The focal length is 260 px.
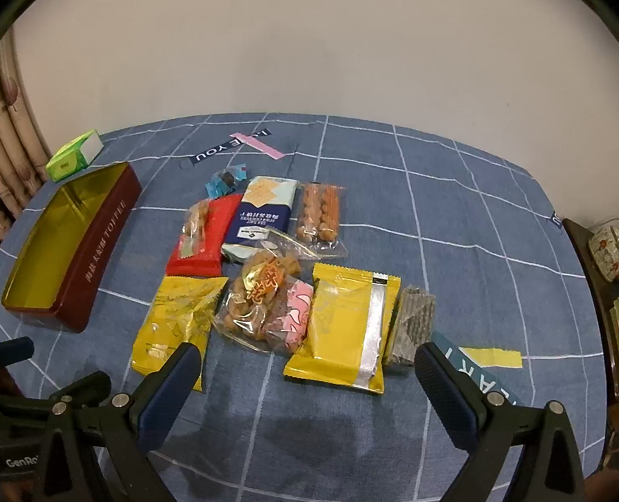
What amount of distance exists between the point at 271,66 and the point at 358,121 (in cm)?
19.7

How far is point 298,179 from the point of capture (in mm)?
316

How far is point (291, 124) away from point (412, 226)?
0.287 m

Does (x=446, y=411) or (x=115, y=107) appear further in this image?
(x=115, y=107)

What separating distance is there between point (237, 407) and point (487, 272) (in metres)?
0.278

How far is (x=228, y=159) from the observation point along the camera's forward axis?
1.143 ft

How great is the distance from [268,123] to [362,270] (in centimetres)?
35.1

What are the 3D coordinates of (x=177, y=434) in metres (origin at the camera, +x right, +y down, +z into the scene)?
(-0.100, 0.135, 0.136)

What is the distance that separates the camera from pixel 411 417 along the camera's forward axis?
0.151m

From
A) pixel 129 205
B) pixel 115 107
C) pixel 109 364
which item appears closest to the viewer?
pixel 109 364

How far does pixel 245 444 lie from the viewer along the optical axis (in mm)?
138

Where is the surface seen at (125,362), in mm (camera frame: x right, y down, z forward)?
(-164, 95, 169)

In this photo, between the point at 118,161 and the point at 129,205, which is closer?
the point at 129,205

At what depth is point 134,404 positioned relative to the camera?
5.5 centimetres

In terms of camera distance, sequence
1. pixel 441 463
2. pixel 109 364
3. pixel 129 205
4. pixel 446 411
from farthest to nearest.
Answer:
pixel 129 205
pixel 109 364
pixel 441 463
pixel 446 411

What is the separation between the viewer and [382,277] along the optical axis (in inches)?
8.15

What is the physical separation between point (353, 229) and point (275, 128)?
263 millimetres

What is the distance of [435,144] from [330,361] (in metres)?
0.419

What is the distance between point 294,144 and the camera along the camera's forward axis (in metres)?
0.371

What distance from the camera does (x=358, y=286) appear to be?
0.202m

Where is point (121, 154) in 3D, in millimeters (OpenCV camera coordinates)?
(-383, -208, 399)

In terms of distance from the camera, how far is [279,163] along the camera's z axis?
0.339 m
